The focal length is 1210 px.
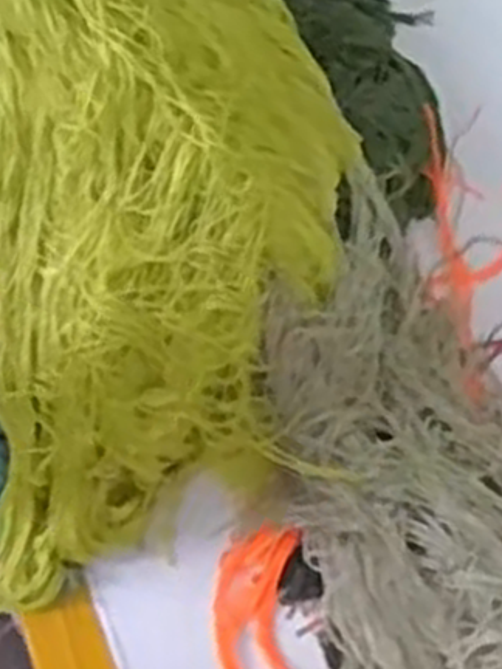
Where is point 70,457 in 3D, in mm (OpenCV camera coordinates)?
(-96, 65, 646)

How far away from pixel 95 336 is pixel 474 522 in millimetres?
220

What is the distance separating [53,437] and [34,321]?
64mm

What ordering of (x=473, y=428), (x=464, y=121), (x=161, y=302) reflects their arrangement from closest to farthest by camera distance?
(x=161, y=302) → (x=473, y=428) → (x=464, y=121)

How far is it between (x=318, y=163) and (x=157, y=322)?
0.140 metres

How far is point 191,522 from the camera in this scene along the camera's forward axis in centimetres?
70.3

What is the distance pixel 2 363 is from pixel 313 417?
17.6 centimetres

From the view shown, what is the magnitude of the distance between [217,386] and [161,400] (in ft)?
0.107

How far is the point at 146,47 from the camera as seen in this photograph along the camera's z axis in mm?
622

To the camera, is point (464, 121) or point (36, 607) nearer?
point (36, 607)

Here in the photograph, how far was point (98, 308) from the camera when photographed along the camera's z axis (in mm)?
614

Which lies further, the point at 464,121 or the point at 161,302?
the point at 464,121

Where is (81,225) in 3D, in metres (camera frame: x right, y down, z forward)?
(-0.089, -0.057, 0.627)

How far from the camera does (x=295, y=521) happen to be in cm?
68.3

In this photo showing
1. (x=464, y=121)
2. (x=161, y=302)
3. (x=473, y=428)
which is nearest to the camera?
(x=161, y=302)

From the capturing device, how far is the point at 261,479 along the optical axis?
70.3cm

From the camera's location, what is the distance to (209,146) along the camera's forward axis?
616 millimetres

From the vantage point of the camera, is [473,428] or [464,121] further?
[464,121]

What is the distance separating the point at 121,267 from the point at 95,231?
2.4 cm

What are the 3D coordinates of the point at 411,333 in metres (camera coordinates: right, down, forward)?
(0.095, -0.001, 0.729)

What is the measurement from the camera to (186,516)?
706mm

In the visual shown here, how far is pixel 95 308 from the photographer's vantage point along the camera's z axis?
2.017 ft

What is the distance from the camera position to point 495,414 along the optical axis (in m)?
0.720
